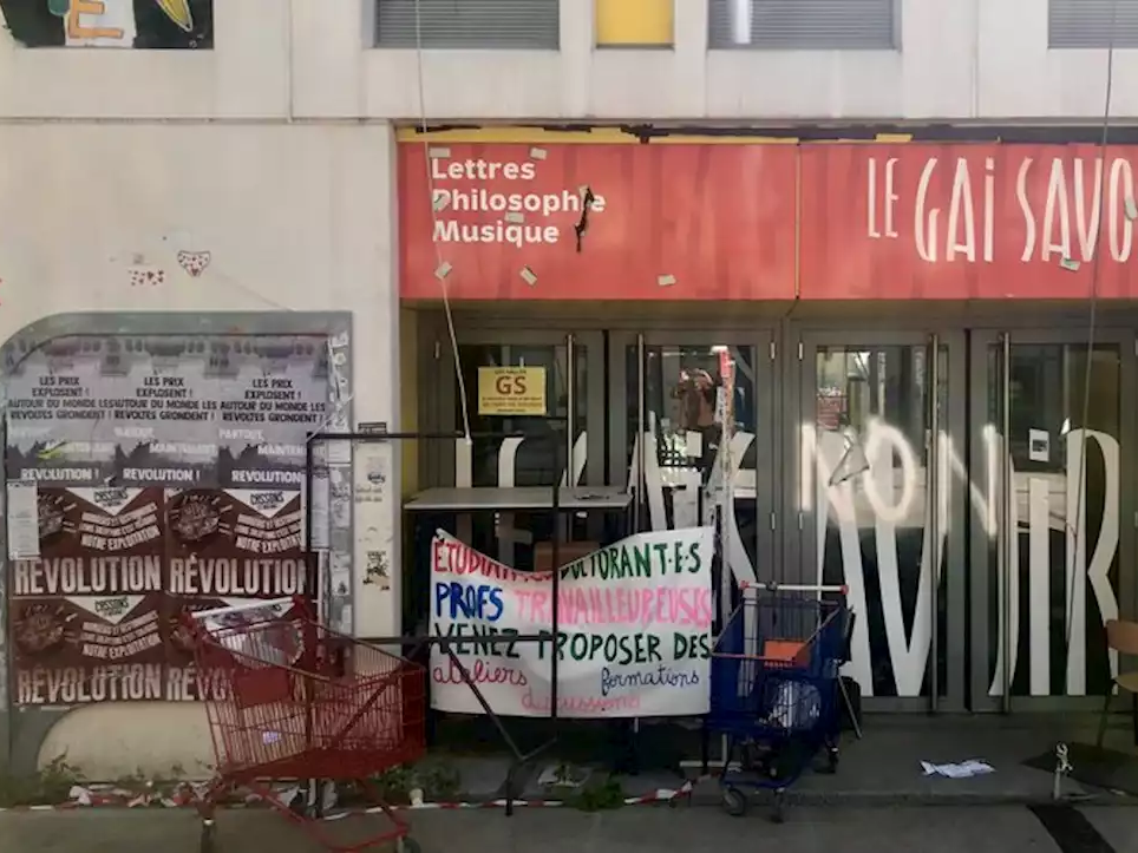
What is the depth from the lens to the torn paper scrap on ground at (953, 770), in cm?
630.5
